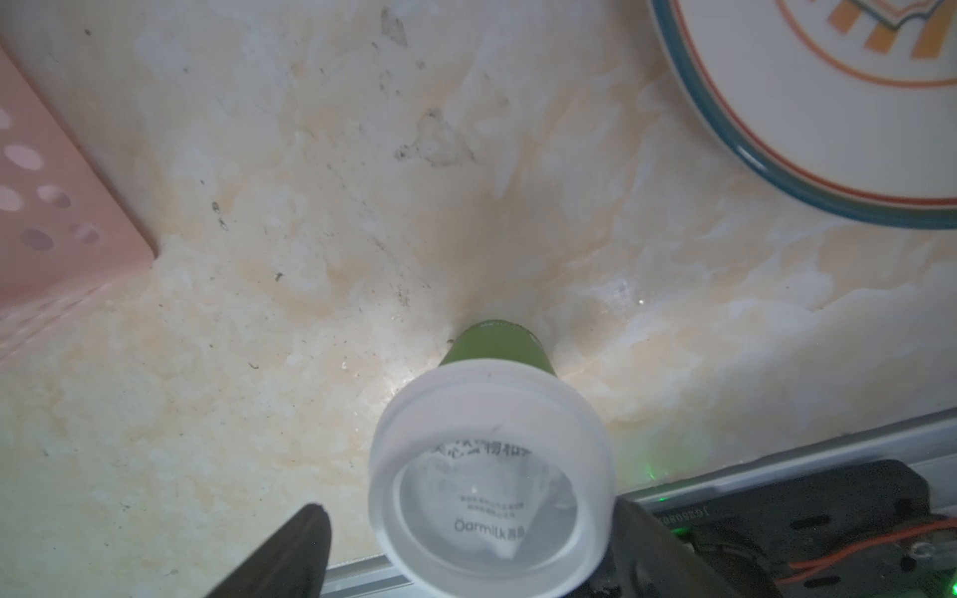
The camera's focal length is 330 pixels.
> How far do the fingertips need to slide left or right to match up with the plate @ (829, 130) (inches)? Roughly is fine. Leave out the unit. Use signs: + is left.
-4
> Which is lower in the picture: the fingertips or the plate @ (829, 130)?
the fingertips
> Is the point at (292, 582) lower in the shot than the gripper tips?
yes
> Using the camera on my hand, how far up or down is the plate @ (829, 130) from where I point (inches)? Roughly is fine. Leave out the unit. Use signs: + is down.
-4
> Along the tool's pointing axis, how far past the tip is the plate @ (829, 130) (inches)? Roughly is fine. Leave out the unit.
2
